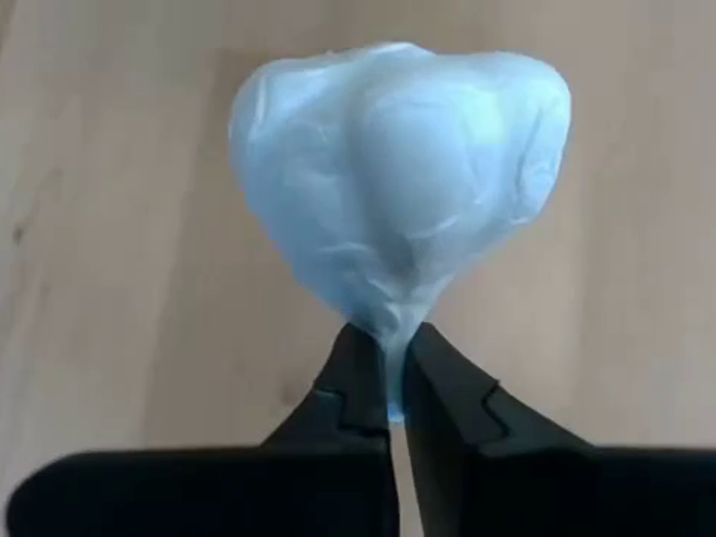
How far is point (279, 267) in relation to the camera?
6.80 inches

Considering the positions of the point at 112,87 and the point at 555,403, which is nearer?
the point at 555,403

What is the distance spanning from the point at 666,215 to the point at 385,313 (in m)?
0.126

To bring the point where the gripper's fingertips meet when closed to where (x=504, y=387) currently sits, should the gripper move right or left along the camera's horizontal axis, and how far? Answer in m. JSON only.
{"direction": "right", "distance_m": 0.042}

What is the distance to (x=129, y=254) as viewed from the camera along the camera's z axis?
0.576 feet

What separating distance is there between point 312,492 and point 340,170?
2.65 inches

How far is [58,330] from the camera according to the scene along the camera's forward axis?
172 mm

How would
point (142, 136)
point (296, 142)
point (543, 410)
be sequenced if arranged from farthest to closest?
1. point (142, 136)
2. point (543, 410)
3. point (296, 142)

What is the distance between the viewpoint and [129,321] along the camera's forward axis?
0.562 ft

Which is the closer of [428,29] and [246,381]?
[246,381]

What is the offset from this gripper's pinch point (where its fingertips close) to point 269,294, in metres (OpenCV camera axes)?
(-0.038, -0.009, 0.061)

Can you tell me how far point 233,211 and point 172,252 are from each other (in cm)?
2.7

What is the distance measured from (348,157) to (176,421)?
0.119m

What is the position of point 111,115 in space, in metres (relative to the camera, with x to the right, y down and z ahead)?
(-0.097, -0.060, 0.186)

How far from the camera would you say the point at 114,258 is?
6.91 inches

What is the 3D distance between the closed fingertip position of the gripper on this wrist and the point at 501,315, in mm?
71

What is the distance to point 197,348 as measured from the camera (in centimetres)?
16.9

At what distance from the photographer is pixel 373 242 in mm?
96

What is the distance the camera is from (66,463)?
3.5 centimetres

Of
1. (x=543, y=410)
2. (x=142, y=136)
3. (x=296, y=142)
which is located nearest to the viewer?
(x=296, y=142)

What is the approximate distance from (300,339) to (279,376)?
0.014 metres

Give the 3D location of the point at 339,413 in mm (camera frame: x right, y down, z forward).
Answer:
(-3, 20, 66)

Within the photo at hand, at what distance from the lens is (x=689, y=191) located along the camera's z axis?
171 millimetres

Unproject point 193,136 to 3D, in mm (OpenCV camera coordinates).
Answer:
(-63, -50, 183)

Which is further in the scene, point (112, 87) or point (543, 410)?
point (112, 87)

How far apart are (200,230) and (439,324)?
9.2 centimetres

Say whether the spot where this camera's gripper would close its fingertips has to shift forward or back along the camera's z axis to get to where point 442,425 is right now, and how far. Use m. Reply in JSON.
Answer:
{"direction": "back", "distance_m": 0.040}
